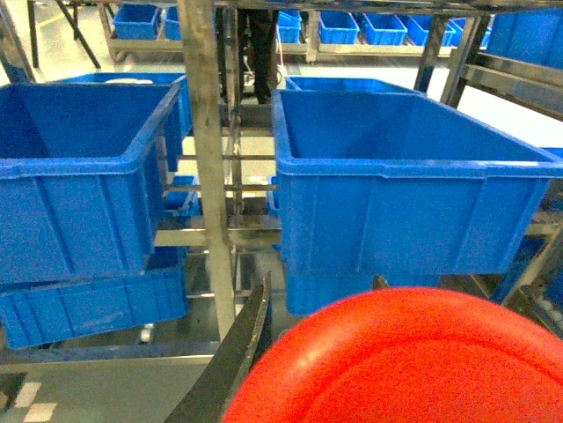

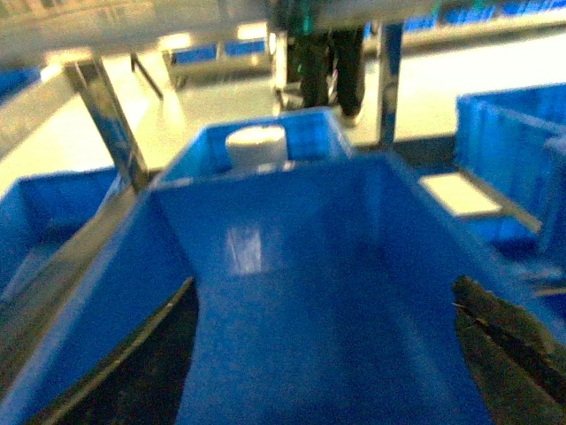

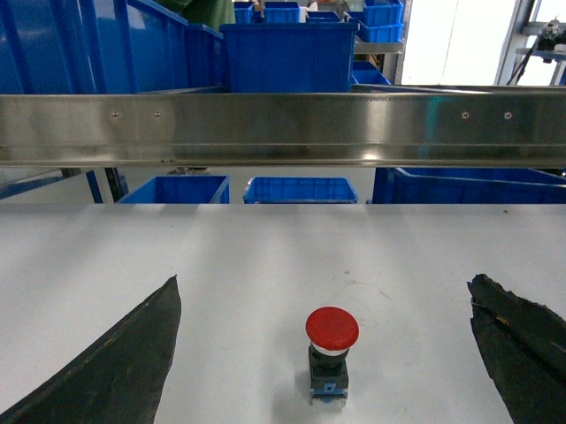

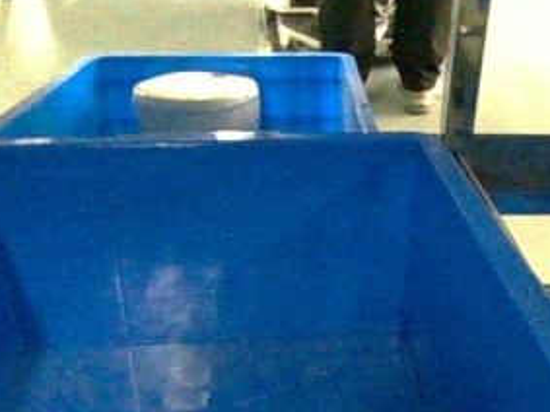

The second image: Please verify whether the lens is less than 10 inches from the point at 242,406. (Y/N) N
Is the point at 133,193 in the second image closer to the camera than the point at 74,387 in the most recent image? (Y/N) N
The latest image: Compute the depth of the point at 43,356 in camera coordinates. 24.7 inches
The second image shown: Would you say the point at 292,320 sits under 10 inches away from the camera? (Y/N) N
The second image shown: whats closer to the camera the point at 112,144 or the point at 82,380 the point at 82,380
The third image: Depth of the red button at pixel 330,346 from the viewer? 9.6 inches
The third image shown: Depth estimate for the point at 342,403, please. 11.1 inches
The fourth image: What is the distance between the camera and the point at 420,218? 22.3 inches
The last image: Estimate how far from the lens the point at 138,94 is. 36.4 inches
